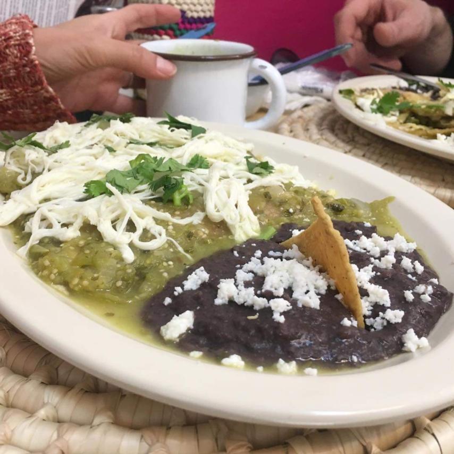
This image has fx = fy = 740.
Input: How far into the scene is the white enamel mug, counting from the camera? Roughly is fine.
Output: 510 mm.
Input: If you stretched a string from the white enamel mug at pixel (x=212, y=82) straight to the cilantro leaf at pixel (x=150, y=176), how long would it be? Roughly is fine.
Output: 131 mm.
Input: Let me check the distance from the refried black bean at pixel (x=299, y=320) to the tortilla chip at pixel (x=330, y=257). Roughly is fine.
Output: 34 mm.
Input: Check: the refried black bean at pixel (x=299, y=320) nearer than 500 mm to camera? (Y/N)
Output: Y.
Input: how far apart pixel (x=385, y=275) and the blue handled utensil at pixel (x=306, y=61)
Roughly is fine.
Output: 283 mm.
Input: Measure how far pixel (x=159, y=32) and pixel (x=133, y=219) are from each other. Roughly is fine.
Output: 293 mm.
Input: From the camera, how far is the cilantro leaf at pixel (x=150, y=176)? Roughly is fine.
Output: 406 mm.
